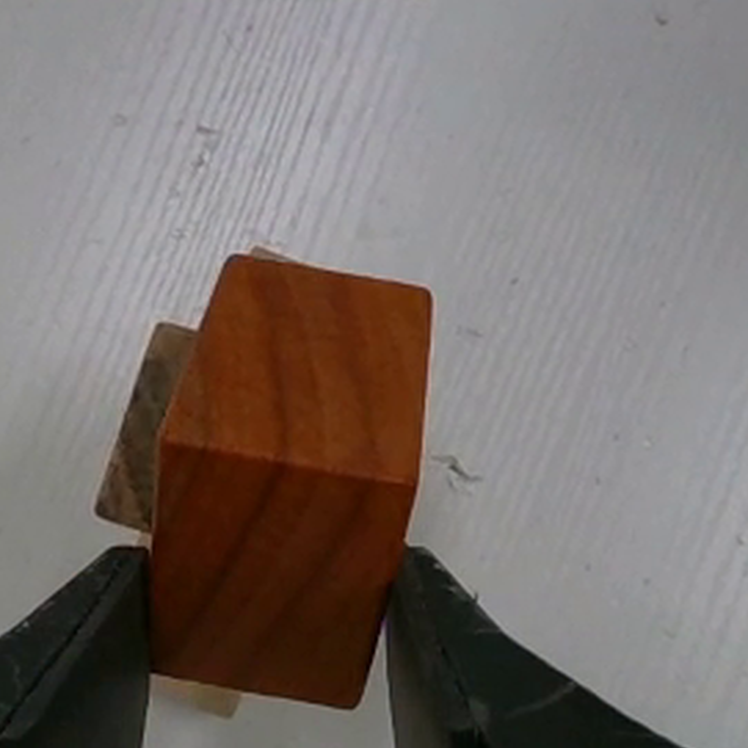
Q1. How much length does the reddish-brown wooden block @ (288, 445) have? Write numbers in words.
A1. six centimetres

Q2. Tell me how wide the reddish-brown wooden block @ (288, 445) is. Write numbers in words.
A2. three centimetres

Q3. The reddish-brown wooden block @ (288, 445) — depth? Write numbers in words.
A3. twelve centimetres

